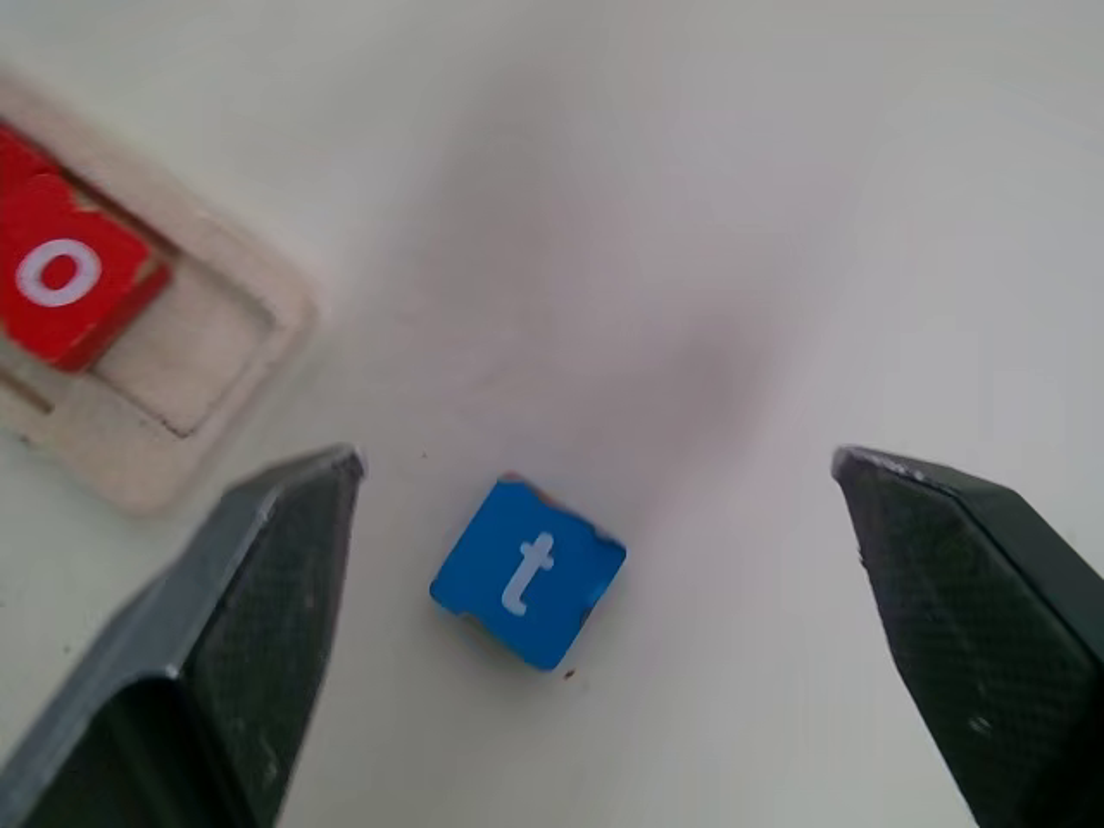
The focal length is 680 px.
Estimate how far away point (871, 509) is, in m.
0.090
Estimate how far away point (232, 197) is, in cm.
15.2
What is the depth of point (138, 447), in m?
0.147
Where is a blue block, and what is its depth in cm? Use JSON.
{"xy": [530, 568], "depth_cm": 13.9}
